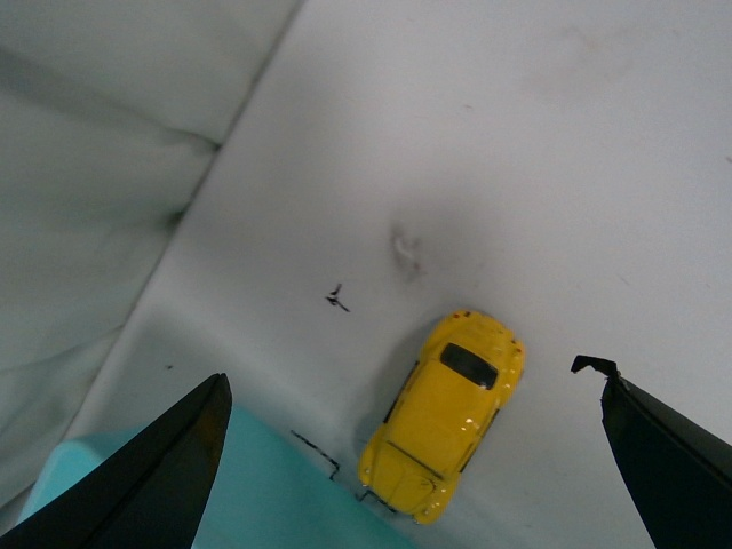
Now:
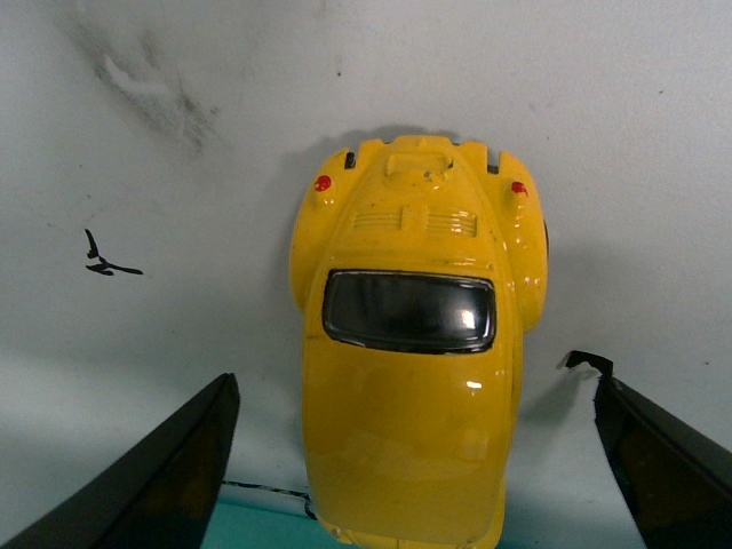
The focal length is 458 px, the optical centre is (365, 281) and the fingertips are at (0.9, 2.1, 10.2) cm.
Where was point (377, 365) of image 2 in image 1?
[451, 376]
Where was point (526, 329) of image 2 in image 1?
[500, 404]
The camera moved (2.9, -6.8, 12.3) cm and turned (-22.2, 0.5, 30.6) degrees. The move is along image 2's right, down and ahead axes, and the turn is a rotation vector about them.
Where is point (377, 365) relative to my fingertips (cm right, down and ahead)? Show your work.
Match in image 1: (451, 376)
Lens distortion: small
Corrected for the turn = (451, 376) rotated by (22.2, -0.5, -30.6) degrees = (438, 147)
Shift in y = 147 - 365 = -218 px
Pixels from centre = 147 - 281 = -134 px
Depth = (focal length * move down - pixels from centre * move ahead) / shift = (458 * (-6.8) - (-134) * 12.3) / (-218) = (-3114.4 - (-1648.2)) / (-218) = -1466.2 / (-218) = 6.7 cm
Right of the camera = (x - centre x) * depth / focal length = (377 - 365) * 6.7 / 458 = 0.2 cm
Down from the camera = (y - centre y) * depth / focal length = (365 - 281) * 6.7 / 458 = 1.2 cm
From the fingertips = (right, down, depth) - fingertips = (0.2, 1.2, 6.7) - (0.9, 2.1, 10.2) = (-0.7, -0.9, -3.5) cm
Between the fingers? no
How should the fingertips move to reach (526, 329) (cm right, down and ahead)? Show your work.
Match in image 1: (500, 404)
Lens distortion: small
Corrected for the turn = (500, 404) rotated by (22.2, -0.5, -30.6) degrees = (493, 147)
Shift in y = 147 - 329 = -182 px
Pixels from centre = 147 - 281 = -134 px
Depth = (focal length * move down - pixels from centre * move ahead) / shift = (458 * (-6.8) - (-134) * 12.3) / (-182) = (-3114.4 - (-1648.2)) / (-182) = -1466.2 / (-182) = 8.1 cm
Right of the camera = (x - centre x) * depth / focal length = (526 - 365) * 8.1 / 458 = 2.8 cm
Down from the camera = (y - centre y) * depth / focal length = (329 - 281) * 8.1 / 458 = 0.8 cm
From the fingertips = (right, down, depth) - fingertips = (2.8, 0.8, 8.1) - (0.9, 2.1, 10.2) = (1.9, -1.3, -2.1) cm
Between the fingers? no
